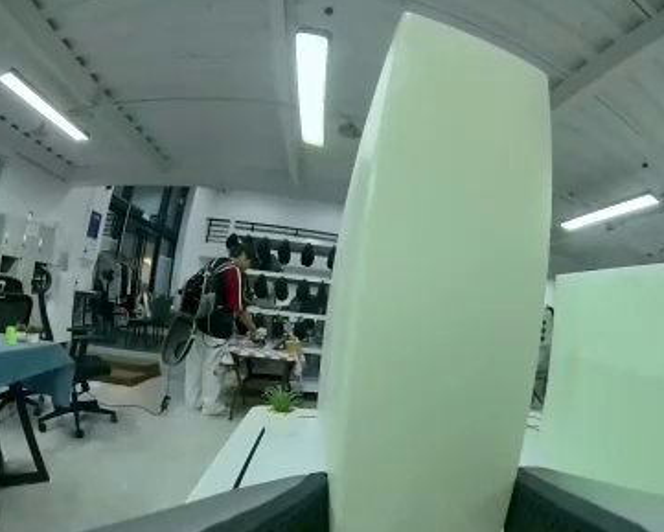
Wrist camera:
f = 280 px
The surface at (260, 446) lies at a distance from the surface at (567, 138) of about 10.1 feet.
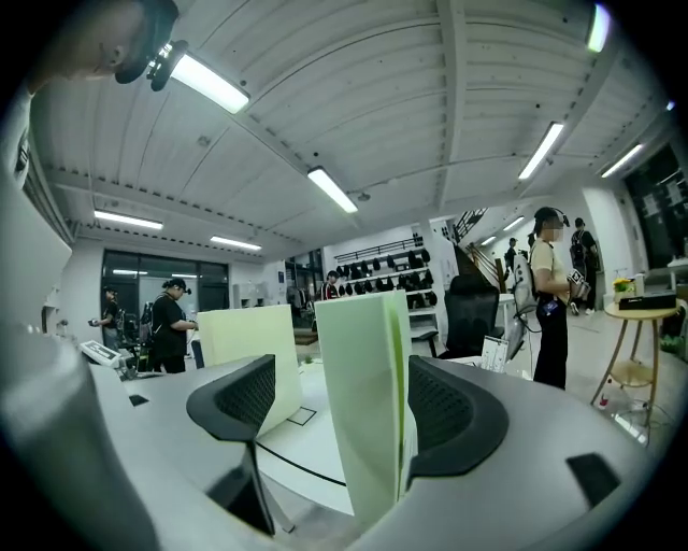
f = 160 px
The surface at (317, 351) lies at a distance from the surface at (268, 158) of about 11.4 feet.
